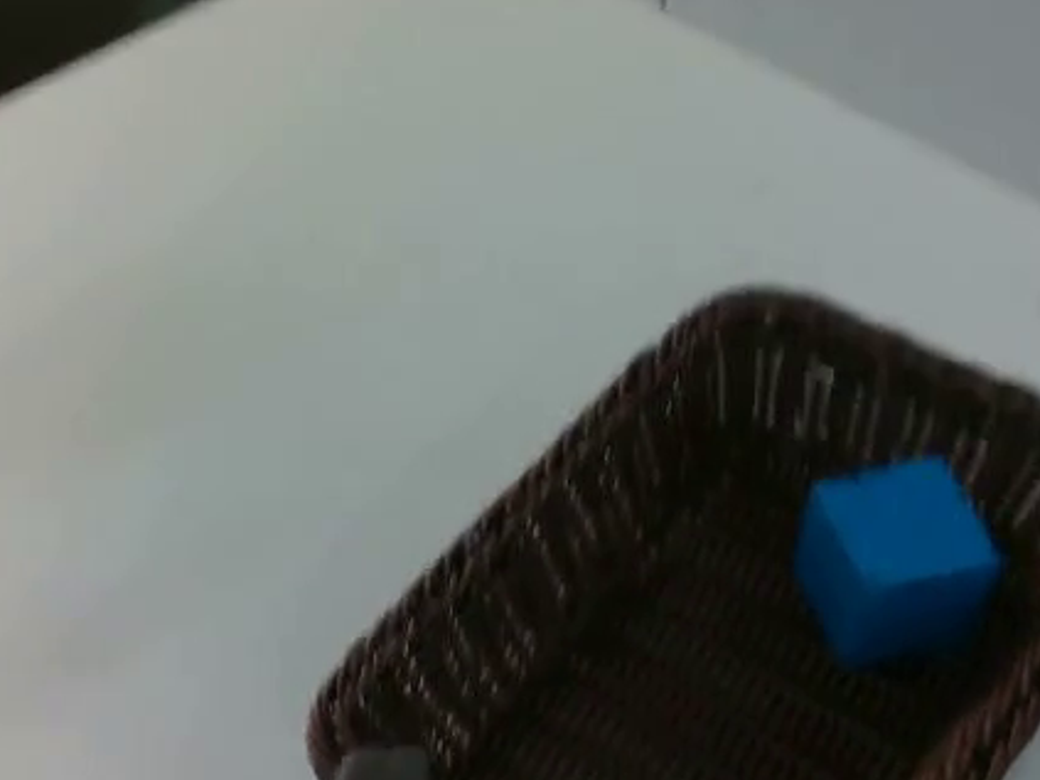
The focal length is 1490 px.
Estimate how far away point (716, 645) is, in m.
0.58
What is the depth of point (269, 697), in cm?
59.1
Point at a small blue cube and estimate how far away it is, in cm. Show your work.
Location: (896, 559)
Edges: (801, 585), (990, 540)
Apparent span = √((990 - 801)² + (585 - 540)²) = 194 px
Physical span ≈ 7.3 cm
Depth = focal length × physical span / apparent span = 1490 × 7.3 / 194 = 56.1 cm
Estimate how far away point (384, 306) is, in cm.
74.4
